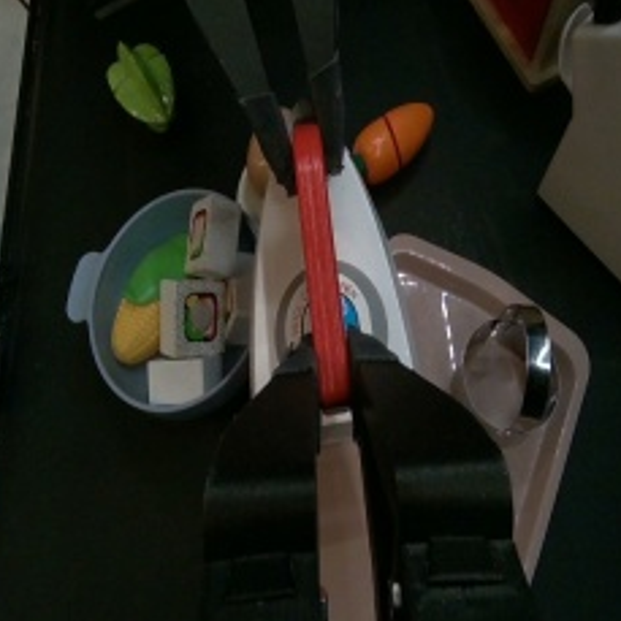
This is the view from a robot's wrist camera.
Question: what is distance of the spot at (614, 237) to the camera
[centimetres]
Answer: ~31.9 cm

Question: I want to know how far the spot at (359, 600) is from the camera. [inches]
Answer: ~10.4 in

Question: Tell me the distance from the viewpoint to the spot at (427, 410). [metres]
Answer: ~0.090 m

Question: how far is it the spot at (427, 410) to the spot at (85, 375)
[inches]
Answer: ~12.5 in

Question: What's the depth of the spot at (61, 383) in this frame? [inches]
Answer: ~13.1 in

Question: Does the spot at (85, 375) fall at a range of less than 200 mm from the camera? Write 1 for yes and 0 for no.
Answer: 0

